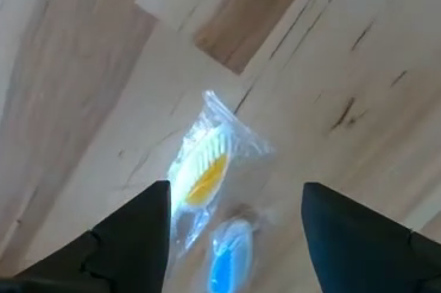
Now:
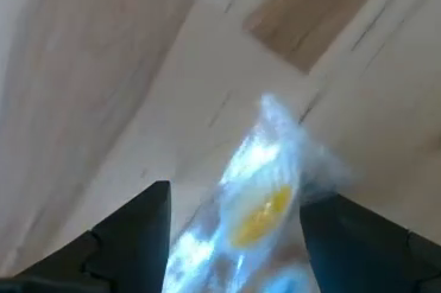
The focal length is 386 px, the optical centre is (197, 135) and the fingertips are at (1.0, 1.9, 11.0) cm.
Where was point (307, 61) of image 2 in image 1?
[239, 66]
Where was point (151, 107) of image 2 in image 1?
[125, 102]
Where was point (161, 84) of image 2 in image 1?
[132, 85]
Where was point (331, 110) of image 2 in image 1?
[256, 103]
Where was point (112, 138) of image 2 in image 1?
[95, 127]
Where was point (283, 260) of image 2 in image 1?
[227, 216]
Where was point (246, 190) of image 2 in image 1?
[196, 163]
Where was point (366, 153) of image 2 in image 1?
[283, 134]
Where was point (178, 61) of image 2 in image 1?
[144, 66]
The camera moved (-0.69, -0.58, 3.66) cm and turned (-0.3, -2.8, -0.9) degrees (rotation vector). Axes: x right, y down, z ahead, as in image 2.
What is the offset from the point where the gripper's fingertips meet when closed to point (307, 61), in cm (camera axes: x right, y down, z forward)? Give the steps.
In image 1: (239, 66)
Lens distortion: small
Corrected for the turn = (239, 66) rotated by (0.3, 2.8, 0.9) degrees = (259, 64)
Disparity in x = 259 − 307 = -48 px
Pixels from centre = 259 − 197 = 62 px
Depth = (focal length × move right − pixels from centre × move ahead) ÷ disparity = (386 × (-0.69) − 62 × 3.66) ÷ (-48) = (-266.34 − 226.92) ÷ (-48) = -493.26 ÷ (-48) = 10.3 cm
Right of the camera = (x − centre x) × depth ÷ focal length = (307 − 197) × 10.3 ÷ 386 = 2.9 cm
Down from the camera = (y − centre y) × depth ÷ focal length = (61 − 135) × 10.3 ÷ 386 = -2.0 cm
Offset = (right, down, depth) − fingertips = (2.9, -2.0, 10.3) − (1.0, 1.9, 11.0) = (1.9, -3.9, -0.7) cm
If I closed now, would that point be between the fingertips? no
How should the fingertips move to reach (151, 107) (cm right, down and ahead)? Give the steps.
In image 1: (125, 102)
Lens distortion: small
Corrected for the turn = (125, 102) rotated by (0.3, 2.8, 0.9) degrees = (145, 99)
Disparity in y = 99 − 107 = -8 px, too small to triangulate
Estimated depth ≈ 11.6 cm
Right of the camera = (x − centre x) × depth ÷ focal length = (151 − 197) × 11.6 ÷ 386 = -1.4 cm
Down from the camera = (y − centre y) × depth ÷ focal length = (107 − 135) × 11.6 ÷ 386 = -0.8 cm
Offset = (right, down, depth) − fingertips = (-1.4, -0.8, 11.6) − (1.0, 1.9, 11.0) = (-2.4, -2.7, 0.6) cm
If I closed now, would that point be between the fingertips? no
